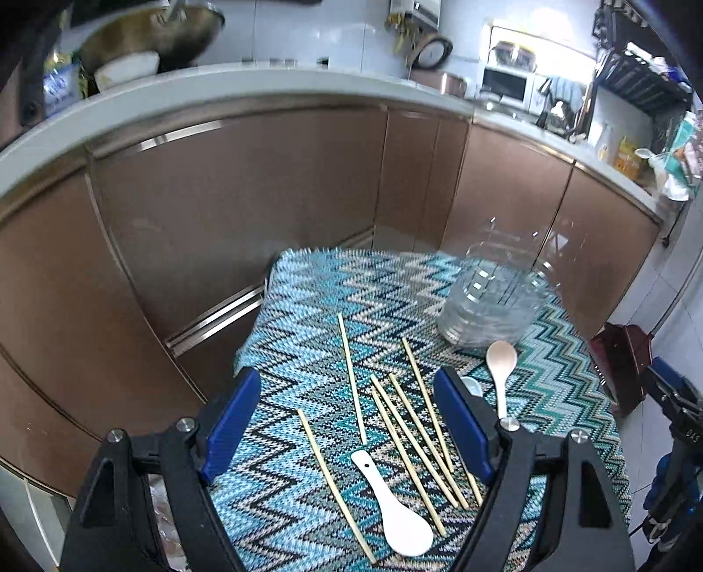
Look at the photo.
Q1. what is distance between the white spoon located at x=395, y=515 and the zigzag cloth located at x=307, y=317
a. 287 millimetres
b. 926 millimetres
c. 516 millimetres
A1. a

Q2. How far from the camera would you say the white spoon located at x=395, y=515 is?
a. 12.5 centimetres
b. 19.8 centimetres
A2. b

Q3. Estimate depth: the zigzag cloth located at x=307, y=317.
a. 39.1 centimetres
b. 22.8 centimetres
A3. a

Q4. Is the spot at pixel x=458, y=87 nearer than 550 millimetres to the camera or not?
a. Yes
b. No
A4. b

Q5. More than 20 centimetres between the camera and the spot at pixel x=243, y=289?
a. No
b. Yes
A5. b

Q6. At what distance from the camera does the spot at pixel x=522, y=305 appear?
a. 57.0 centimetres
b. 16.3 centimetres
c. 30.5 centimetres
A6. c

